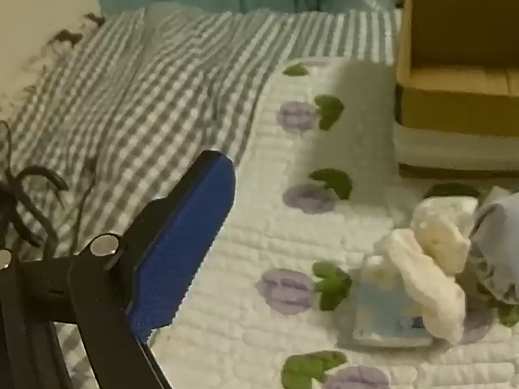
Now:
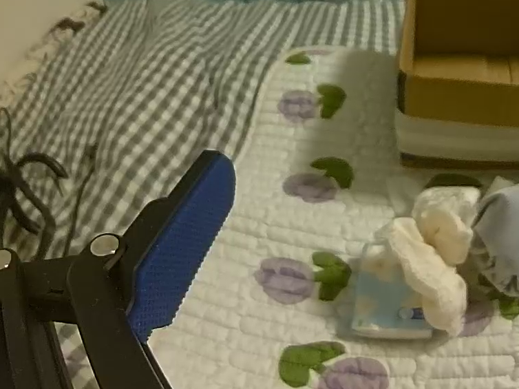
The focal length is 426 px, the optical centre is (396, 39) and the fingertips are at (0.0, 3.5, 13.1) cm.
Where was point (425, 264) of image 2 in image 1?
[424, 274]
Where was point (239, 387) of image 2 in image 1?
out of view
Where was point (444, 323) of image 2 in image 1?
[444, 332]
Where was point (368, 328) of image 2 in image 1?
[369, 338]
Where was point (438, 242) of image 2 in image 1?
[436, 252]
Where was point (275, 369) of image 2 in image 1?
[278, 379]
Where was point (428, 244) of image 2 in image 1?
[427, 255]
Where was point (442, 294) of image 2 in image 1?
[442, 303]
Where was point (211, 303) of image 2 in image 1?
[214, 315]
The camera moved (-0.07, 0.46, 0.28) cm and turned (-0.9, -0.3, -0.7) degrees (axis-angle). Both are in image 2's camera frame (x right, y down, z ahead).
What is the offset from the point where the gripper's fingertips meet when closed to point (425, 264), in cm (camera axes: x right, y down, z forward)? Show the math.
Match in image 1: (424, 274)
Lens distortion: too large to triangulate
Depth by eye ≈ 22.9 cm
Right of the camera ≈ 1.7 cm
Down from the camera ≈ 13.4 cm
Offset = (right, down, depth) - fingertips = (1.7, 13.4, 22.9) - (0.0, 3.5, 13.1) = (1.7, 9.9, 9.8) cm
Between the fingers? no
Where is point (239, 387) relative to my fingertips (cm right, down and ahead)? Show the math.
Match in image 1: out of view, so can't triangulate
Depth by eye ≈ 18.5 cm
Right of the camera ≈ -9.8 cm
Down from the camera ≈ 21.8 cm
Offset = (right, down, depth) - fingertips = (-9.8, 21.8, 18.5) - (0.0, 3.5, 13.1) = (-9.8, 18.3, 5.4) cm
Between the fingers? no
